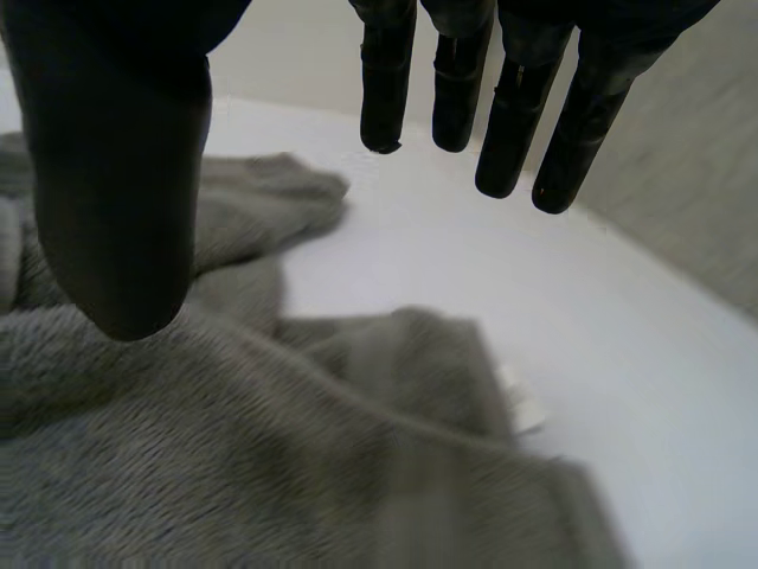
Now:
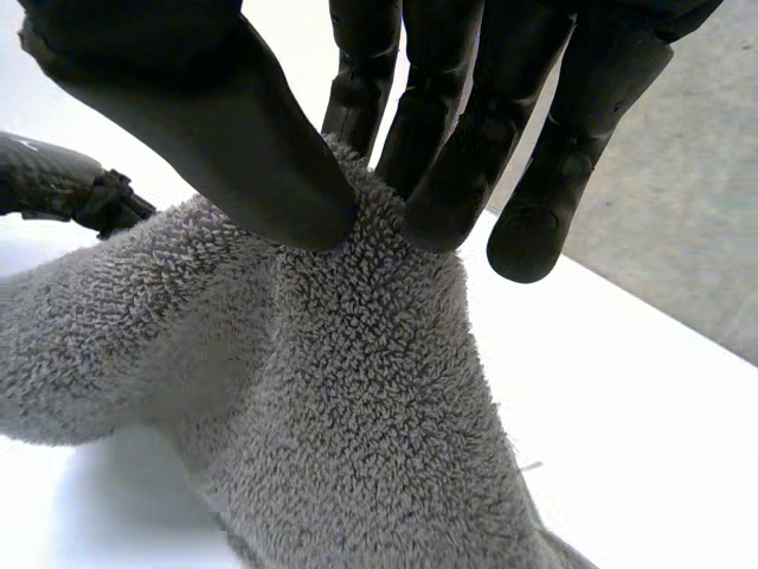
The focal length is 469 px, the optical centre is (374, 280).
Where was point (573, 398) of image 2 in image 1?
[584, 361]
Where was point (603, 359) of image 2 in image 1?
[621, 323]
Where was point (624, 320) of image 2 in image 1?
[647, 285]
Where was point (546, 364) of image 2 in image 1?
[556, 321]
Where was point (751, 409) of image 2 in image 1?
out of view
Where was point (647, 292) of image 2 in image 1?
[674, 258]
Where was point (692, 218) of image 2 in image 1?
[741, 176]
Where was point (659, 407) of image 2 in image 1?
[681, 381]
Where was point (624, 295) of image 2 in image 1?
[648, 260]
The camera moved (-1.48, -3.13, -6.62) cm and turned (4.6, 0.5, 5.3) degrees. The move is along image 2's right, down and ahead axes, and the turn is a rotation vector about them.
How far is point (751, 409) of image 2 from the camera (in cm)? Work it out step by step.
Match in image 1: out of view, so can't triangulate
Estimated depth ~ 46.4 cm
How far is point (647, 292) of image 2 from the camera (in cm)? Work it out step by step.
Match in image 1: (674, 258)
Lens distortion: small
Corrected for the turn = (674, 258) rotated by (-4.6, -0.5, -5.3) degrees = (666, 268)
Shift in y = 268 - 292 = -24 px
Pixels from centre = 268 - 280 = -12 px
Depth = (focal length * move down - pixels from centre * move ahead) / shift = (469 * (-3.13) - (-12) * (-6.62)) / (-24) = (-1467.97 - 79.44) / (-24) = -1547.41 / (-24) = 64.5 cm
